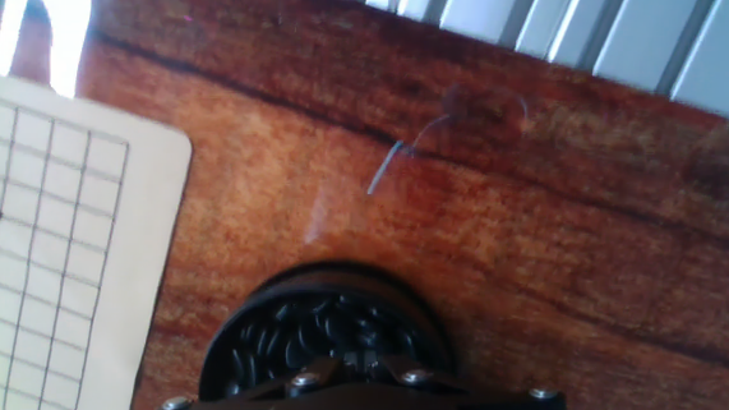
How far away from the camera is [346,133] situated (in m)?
0.310

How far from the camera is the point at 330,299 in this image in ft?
0.940

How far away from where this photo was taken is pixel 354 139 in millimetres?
310

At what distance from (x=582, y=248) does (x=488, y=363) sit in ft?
0.271

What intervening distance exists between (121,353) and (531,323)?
24.5 cm

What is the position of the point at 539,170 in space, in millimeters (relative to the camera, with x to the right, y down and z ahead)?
(91, -18, 299)

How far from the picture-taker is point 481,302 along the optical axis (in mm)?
317

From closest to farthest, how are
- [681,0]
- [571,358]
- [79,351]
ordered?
[681,0], [571,358], [79,351]

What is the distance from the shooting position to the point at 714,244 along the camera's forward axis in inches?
11.55

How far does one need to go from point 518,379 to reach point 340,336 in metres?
0.110

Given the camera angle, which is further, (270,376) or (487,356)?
(487,356)

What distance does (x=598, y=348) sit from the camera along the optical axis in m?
0.313

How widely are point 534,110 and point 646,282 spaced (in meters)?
0.108

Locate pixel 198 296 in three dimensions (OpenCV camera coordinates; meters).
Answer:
(-0.098, 0.054, 0.342)

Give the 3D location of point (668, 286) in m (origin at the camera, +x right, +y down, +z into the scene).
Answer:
(0.159, 0.043, 0.301)

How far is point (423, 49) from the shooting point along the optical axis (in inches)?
11.66

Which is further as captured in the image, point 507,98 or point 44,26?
point 44,26

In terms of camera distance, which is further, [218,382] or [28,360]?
[28,360]

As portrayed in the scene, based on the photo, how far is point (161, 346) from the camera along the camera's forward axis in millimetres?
352

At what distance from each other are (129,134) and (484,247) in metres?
0.208

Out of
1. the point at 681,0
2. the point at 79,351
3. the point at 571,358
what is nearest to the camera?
the point at 681,0

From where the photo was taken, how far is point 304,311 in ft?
0.948

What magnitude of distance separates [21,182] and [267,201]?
14.9cm
